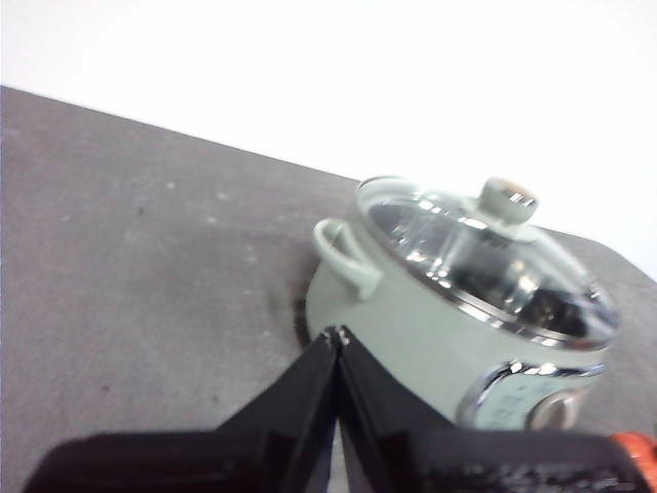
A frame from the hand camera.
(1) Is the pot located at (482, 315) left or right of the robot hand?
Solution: right
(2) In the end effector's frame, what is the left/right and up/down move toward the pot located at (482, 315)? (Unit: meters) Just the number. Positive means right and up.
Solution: (0.094, -0.074)
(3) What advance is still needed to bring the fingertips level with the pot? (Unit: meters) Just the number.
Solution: 0.150
